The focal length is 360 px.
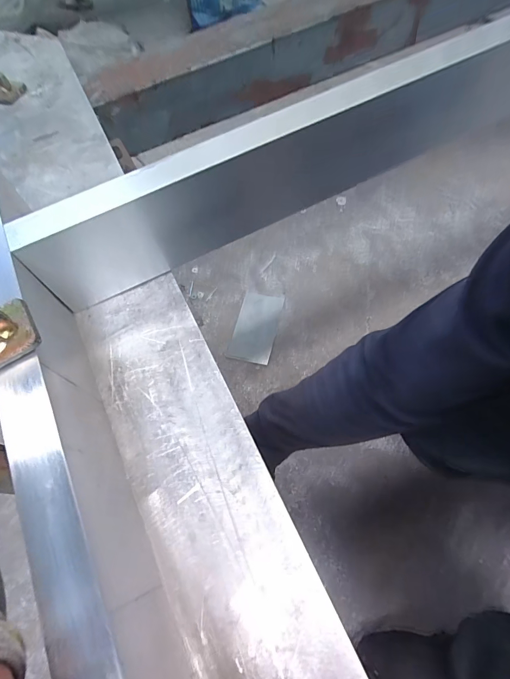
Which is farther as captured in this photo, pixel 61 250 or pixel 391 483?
pixel 391 483

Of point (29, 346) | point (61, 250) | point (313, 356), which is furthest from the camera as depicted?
point (313, 356)

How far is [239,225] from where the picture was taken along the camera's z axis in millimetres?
242

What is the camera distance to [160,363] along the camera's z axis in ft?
0.71

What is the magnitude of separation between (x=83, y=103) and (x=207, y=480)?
0.35 metres

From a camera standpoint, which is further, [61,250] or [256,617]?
[61,250]

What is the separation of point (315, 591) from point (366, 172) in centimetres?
25.6

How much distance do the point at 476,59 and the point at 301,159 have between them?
4.71 inches

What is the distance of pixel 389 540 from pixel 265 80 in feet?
2.55

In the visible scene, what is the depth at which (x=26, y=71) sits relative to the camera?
0.37 metres

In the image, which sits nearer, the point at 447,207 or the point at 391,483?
the point at 391,483

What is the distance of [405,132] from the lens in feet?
0.81

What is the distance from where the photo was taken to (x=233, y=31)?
51.9 centimetres

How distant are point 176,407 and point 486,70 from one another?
0.28 m

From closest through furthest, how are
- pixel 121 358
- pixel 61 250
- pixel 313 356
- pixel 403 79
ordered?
pixel 61 250 → pixel 121 358 → pixel 403 79 → pixel 313 356

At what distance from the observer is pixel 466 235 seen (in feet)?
3.18

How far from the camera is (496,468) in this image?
0.41 meters

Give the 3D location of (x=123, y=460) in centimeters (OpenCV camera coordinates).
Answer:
(-7.1, 6.6, 19.2)

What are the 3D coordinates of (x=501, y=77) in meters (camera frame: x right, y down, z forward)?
(0.163, -0.173, 0.252)

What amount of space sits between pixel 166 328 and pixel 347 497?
1.968 ft

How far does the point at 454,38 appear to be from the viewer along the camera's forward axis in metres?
0.61

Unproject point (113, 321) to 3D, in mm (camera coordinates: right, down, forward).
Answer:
(-90, -10, 232)

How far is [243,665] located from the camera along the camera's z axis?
14.9 cm
